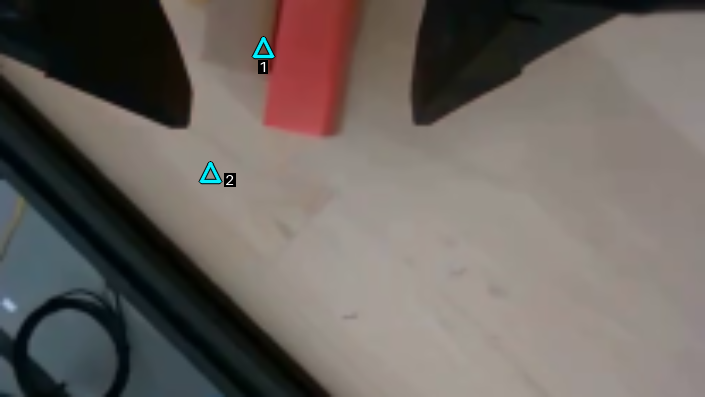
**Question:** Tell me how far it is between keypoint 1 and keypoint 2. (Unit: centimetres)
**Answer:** 5.5

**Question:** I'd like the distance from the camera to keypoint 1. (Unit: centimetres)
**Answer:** 16.0

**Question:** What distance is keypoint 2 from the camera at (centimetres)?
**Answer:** 18.2

